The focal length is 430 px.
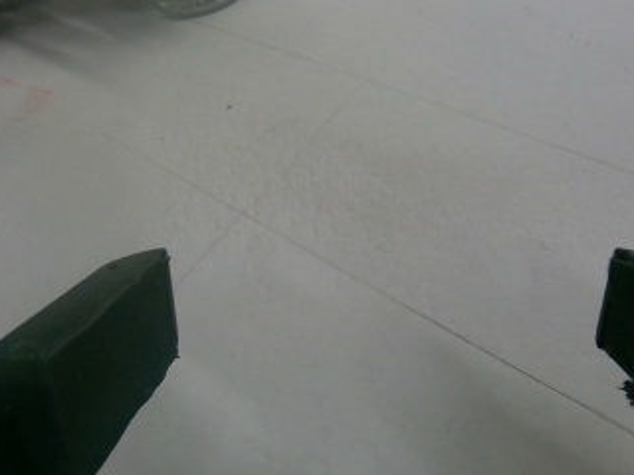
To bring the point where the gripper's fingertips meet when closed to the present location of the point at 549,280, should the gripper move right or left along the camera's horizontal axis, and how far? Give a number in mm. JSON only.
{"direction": "right", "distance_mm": 64}

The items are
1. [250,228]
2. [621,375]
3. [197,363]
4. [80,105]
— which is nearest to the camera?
[621,375]

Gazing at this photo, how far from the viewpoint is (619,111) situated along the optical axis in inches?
6.91

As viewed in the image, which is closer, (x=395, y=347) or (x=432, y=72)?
(x=395, y=347)

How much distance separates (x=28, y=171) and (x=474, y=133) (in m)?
0.210

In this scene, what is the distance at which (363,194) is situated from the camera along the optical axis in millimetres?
175

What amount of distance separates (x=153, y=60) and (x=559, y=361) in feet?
0.815

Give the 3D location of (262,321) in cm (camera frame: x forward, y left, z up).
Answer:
(15.4, 1.9, -3.0)

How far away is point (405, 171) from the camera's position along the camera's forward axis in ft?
0.584

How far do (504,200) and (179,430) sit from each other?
141 mm

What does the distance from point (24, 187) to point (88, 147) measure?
3.3 centimetres

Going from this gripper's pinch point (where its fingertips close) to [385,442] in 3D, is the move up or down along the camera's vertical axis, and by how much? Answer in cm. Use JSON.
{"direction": "down", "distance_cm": 5.5}

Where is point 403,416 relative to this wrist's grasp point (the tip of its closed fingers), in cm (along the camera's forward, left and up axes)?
(1.8, -1.0, -4.8)

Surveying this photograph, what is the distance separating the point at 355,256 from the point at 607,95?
13.5 cm

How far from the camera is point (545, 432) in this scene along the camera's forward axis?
12.0 cm

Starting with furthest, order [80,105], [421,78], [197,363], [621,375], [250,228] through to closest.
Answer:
[80,105] → [421,78] → [250,228] → [197,363] → [621,375]

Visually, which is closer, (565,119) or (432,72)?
(565,119)

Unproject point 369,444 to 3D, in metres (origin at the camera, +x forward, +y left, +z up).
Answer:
(0.127, -0.016, -0.062)

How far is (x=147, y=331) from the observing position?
8.0 centimetres

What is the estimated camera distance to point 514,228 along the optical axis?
0.511ft

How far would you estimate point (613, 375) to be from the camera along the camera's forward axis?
124mm

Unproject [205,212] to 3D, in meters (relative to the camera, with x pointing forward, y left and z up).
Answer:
(0.184, 0.047, 0.010)

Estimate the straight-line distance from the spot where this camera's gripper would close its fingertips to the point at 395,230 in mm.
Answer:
55

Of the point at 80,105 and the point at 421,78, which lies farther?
the point at 80,105

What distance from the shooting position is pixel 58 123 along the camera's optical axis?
0.231m

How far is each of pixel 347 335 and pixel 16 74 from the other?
0.834 feet

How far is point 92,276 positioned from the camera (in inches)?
3.12
